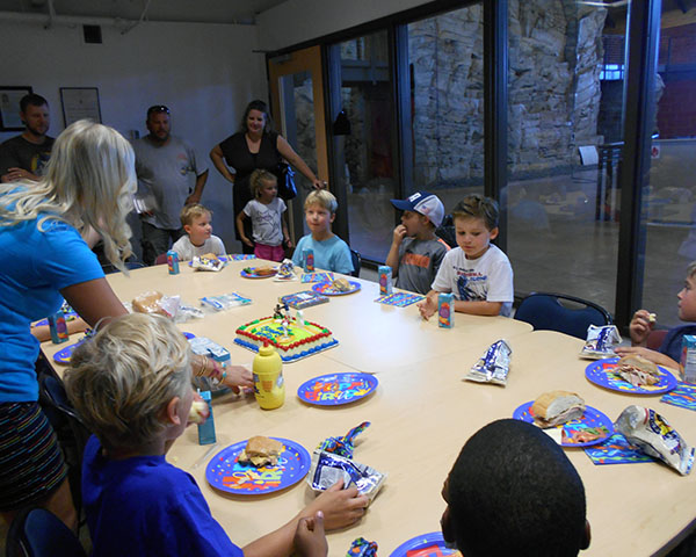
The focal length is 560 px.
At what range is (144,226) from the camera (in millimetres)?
5457

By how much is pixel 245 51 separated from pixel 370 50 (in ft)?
6.74

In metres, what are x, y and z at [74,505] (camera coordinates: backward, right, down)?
(-1.77, -0.87, 0.72)

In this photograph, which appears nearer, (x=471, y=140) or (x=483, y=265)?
(x=483, y=265)

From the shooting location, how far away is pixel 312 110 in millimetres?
6281

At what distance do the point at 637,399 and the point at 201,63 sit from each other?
627 centimetres

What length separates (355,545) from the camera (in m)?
1.06

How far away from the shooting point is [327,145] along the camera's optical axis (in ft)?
20.0

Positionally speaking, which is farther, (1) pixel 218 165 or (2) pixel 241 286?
(1) pixel 218 165

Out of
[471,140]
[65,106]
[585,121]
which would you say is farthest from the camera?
[65,106]

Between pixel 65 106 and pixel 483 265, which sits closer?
pixel 483 265

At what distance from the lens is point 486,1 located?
4.08 metres

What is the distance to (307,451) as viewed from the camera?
141cm

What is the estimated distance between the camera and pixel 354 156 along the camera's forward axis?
616cm

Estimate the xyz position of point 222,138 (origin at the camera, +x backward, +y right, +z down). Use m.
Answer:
(-6.82, -1.54, -1.71)

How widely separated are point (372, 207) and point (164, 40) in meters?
3.02

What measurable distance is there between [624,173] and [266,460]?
3128 millimetres

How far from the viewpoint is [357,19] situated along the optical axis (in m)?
5.26

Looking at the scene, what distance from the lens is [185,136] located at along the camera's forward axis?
6.57 metres

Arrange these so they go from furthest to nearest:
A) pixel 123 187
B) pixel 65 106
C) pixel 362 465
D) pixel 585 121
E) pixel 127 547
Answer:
1. pixel 65 106
2. pixel 585 121
3. pixel 123 187
4. pixel 362 465
5. pixel 127 547

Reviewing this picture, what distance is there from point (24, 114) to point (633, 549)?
5457mm

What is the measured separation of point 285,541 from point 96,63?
621 centimetres

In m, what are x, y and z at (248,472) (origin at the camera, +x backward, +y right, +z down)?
(-1.32, -0.24, 0.46)
